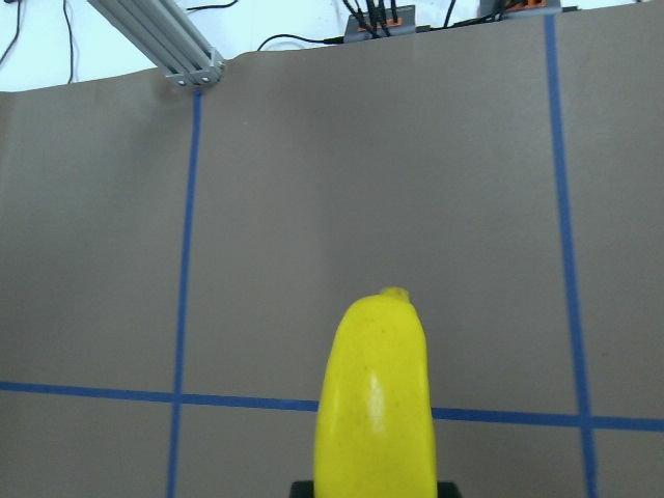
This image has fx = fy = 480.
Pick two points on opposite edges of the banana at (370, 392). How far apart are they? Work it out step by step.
True size: about 3.4 cm
Edges: (322, 392), (429, 392)
Size in the image = 429 - 322 = 107 px
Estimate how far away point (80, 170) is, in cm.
61.7
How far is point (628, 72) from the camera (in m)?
0.457
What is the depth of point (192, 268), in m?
0.540
